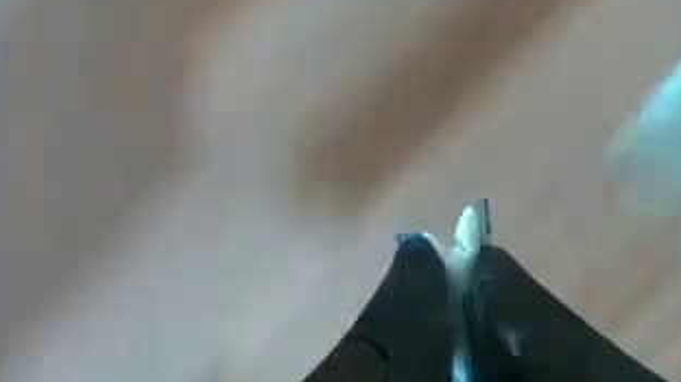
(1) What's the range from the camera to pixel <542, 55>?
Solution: 0.136 metres
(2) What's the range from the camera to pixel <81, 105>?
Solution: 0.141 metres
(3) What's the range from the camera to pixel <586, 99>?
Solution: 0.138 metres
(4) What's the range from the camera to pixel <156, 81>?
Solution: 0.140 metres
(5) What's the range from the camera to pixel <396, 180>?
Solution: 0.144 metres
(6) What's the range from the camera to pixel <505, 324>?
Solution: 0.078 metres
